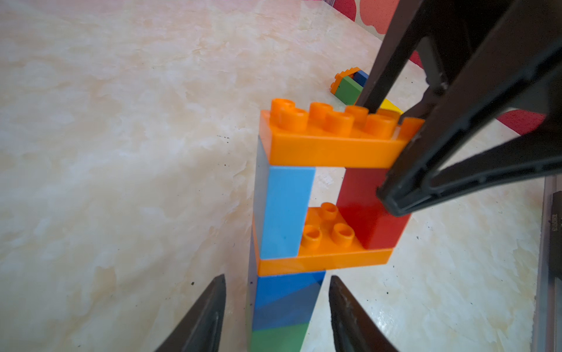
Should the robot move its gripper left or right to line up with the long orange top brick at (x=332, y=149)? right
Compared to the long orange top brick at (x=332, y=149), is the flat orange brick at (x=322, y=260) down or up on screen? down
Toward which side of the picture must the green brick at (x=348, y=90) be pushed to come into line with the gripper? left
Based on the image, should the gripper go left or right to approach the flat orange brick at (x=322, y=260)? right
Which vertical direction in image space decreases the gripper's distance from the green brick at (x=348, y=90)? up
